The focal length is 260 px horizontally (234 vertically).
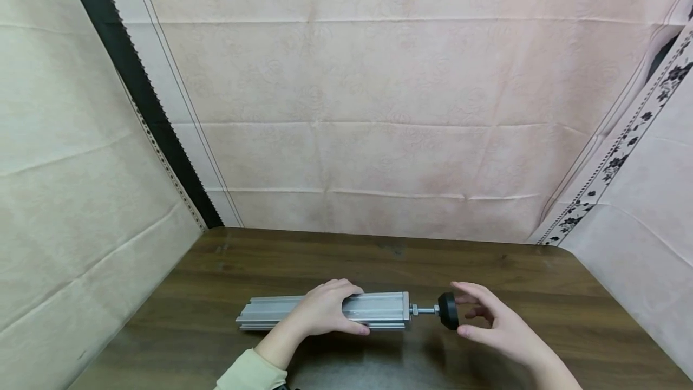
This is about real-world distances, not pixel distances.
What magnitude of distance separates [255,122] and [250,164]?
0.116m

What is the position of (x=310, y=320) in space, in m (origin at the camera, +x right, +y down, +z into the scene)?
(-0.056, 0.206, 0.380)

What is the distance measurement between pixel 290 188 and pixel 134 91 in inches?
14.39

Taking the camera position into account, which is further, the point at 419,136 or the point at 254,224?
the point at 254,224

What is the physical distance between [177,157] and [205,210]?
0.597ft

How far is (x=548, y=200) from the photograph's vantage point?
629 mm

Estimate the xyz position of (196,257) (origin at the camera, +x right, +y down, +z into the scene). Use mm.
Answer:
(-383, 173, 647)

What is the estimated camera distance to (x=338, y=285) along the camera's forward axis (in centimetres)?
44.0

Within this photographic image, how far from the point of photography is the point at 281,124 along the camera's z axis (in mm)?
535

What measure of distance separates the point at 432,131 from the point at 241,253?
554 millimetres

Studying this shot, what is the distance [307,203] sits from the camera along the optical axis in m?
0.674

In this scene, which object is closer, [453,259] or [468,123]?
[468,123]

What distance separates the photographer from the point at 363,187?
24.91 inches

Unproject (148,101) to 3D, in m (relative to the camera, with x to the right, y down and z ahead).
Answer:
(-0.393, -0.204, 0.504)

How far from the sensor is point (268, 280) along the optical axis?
585 millimetres

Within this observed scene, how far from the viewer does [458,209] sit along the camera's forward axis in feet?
2.128

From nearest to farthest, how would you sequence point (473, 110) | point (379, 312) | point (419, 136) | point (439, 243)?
point (379, 312) < point (473, 110) < point (419, 136) < point (439, 243)

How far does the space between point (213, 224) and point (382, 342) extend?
0.572 m

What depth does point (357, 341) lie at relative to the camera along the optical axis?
0.479 metres

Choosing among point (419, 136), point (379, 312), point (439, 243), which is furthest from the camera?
point (439, 243)

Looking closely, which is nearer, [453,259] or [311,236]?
[453,259]

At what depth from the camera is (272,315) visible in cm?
47.2

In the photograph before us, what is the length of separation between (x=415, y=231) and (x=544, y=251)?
345 millimetres
